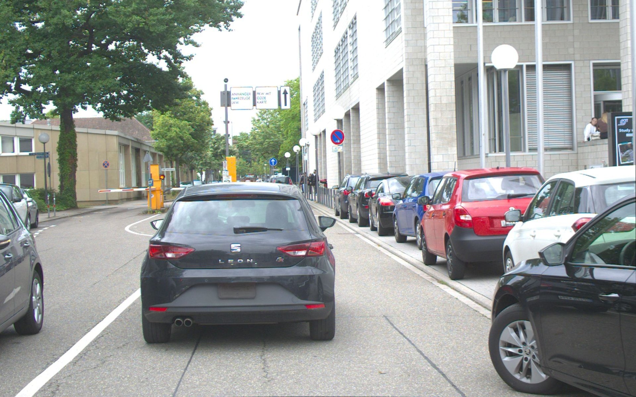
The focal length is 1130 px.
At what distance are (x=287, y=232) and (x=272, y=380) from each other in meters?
1.54

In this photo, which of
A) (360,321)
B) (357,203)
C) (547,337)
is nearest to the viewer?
(547,337)

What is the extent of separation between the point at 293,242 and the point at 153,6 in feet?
160

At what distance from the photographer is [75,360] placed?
360 inches

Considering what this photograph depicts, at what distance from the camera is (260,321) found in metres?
9.23

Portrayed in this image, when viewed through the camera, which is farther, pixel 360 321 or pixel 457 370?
pixel 360 321

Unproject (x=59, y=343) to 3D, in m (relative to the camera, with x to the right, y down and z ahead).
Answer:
(-2.27, 1.31, 10.03)

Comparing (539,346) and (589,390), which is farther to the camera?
(539,346)

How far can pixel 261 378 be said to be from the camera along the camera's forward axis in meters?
8.39

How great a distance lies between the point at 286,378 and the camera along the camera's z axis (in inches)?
331

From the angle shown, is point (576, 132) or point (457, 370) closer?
point (457, 370)

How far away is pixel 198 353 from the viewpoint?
947cm

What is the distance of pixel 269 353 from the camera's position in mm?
9430

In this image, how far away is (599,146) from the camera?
3547 cm

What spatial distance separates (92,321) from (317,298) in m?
3.21

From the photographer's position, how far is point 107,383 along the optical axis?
8101 mm

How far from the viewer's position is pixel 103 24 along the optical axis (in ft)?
192

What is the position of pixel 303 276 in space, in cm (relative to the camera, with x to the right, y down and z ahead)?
(-10, 67, 931)

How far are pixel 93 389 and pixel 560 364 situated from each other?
3.22 m

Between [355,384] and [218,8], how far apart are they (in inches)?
2045

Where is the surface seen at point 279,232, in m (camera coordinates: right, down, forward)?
(-0.30, 0.31, 9.34)

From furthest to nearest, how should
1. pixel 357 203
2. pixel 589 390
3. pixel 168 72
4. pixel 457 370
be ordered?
1. pixel 168 72
2. pixel 357 203
3. pixel 457 370
4. pixel 589 390

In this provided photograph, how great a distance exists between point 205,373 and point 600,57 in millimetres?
30570
